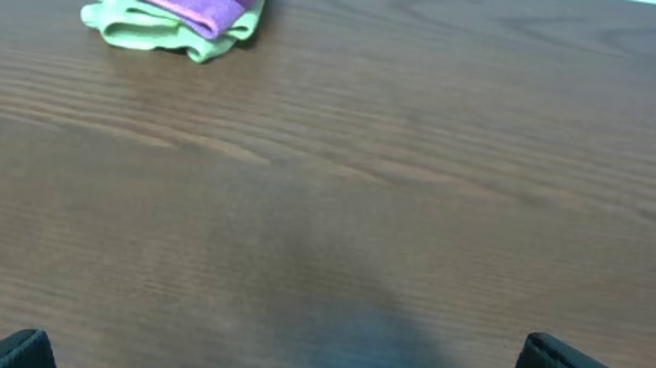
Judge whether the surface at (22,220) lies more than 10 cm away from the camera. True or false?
True

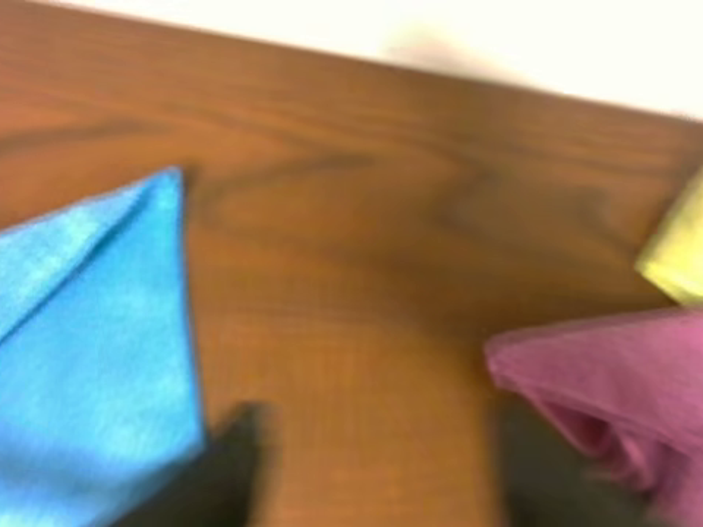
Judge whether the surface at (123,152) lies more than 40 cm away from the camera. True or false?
False

